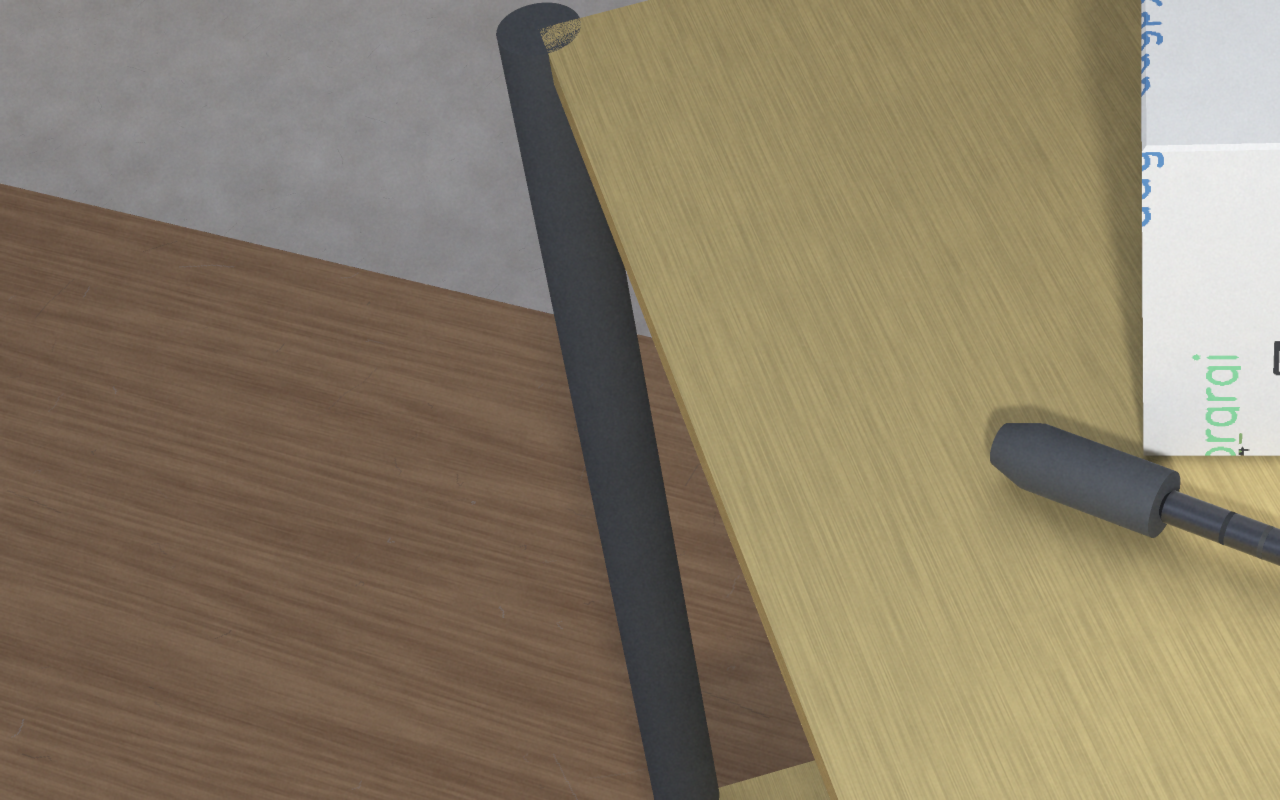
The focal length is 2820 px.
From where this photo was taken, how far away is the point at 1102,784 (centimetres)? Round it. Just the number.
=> 49
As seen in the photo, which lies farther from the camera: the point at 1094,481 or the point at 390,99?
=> point at 390,99
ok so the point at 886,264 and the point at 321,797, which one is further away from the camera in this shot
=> point at 321,797
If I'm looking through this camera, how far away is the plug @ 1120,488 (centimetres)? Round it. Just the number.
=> 52
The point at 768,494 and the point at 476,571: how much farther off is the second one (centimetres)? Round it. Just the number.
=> 82
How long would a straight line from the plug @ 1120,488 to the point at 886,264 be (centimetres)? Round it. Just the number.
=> 9
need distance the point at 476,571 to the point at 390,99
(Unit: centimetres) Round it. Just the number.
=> 149
